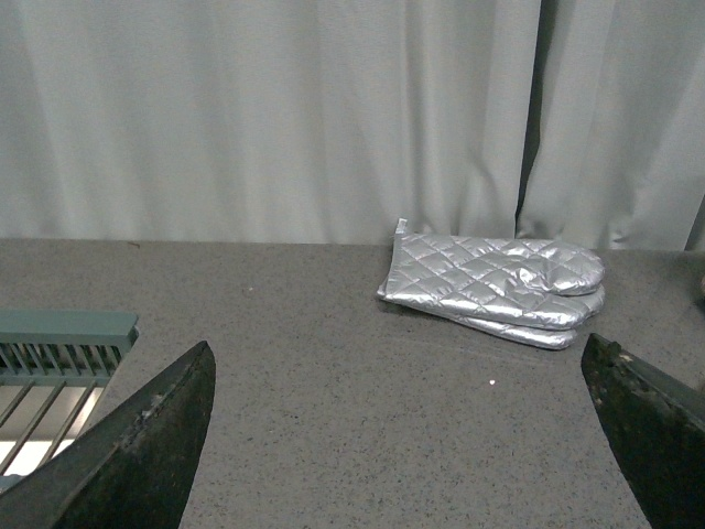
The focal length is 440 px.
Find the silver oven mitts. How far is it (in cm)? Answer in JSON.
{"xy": [496, 282], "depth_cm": 51.4}
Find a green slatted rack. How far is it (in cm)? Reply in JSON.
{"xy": [55, 353], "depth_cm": 47.3}
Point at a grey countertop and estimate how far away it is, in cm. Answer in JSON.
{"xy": [308, 364], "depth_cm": 44.6}
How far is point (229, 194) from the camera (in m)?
0.614
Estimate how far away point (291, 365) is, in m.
0.444
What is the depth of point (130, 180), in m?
0.606
